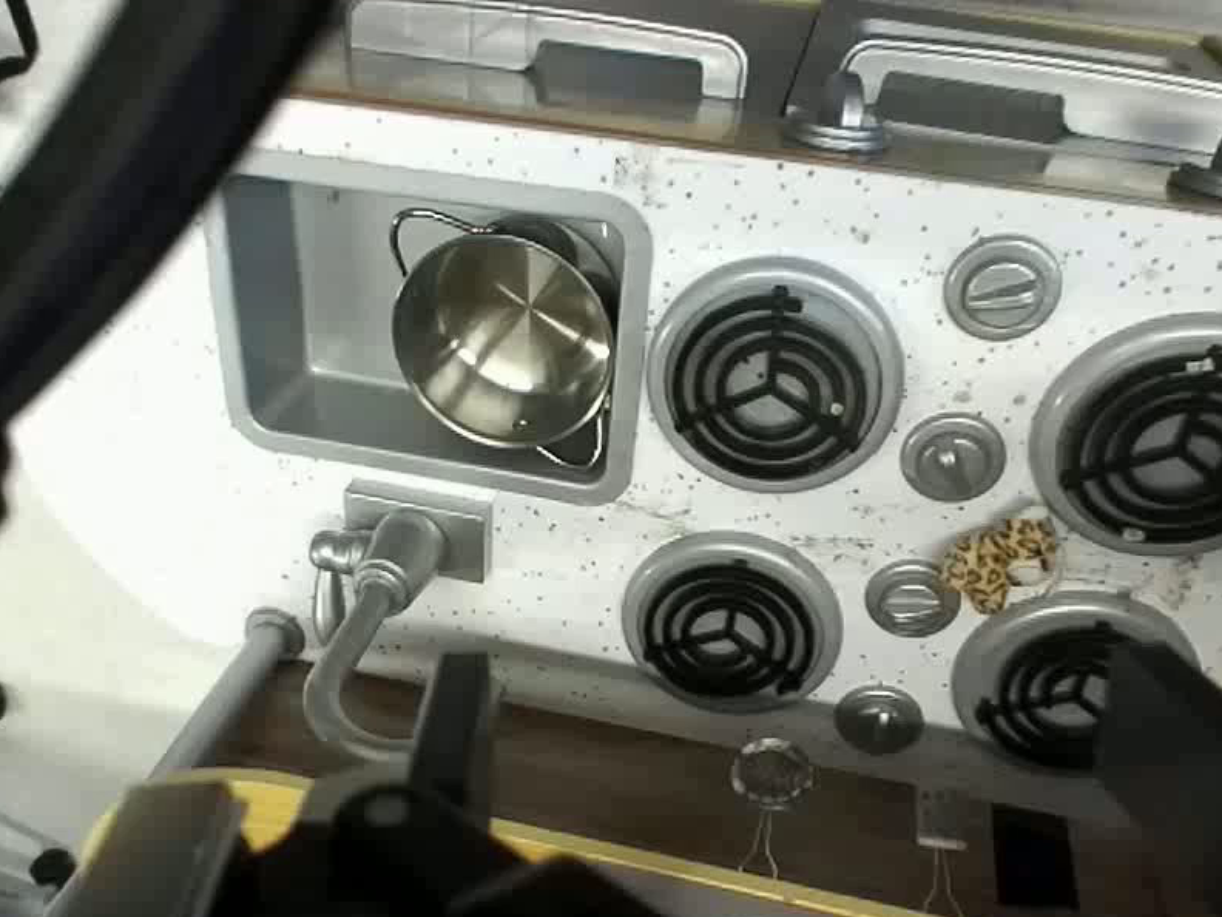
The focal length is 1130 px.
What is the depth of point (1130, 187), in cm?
54.1
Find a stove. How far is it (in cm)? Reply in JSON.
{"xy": [875, 517], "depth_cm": 63.8}
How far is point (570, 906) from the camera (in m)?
0.096
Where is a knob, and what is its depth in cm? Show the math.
Pixel: (914, 596)
Edge pixels: (866, 598), (962, 598)
Size in pixels = 962 − 866 = 96 px
True size ≈ 5.4 cm
Distance from the camera = focal length × true size / size in pixels = 1130 × 5.4 / 96 = 63.6 cm
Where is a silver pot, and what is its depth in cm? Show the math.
Pixel: (503, 338)
Edge pixels: (502, 233), (502, 448)
Size in pixels = 448 − 233 = 215 px
True size ≈ 12.4 cm
Distance from the camera = focal length × true size / size in pixels = 1130 × 12.4 / 215 = 65.2 cm
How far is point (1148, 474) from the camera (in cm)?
57.1
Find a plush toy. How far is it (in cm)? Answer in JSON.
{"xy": [1002, 562], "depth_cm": 61.4}
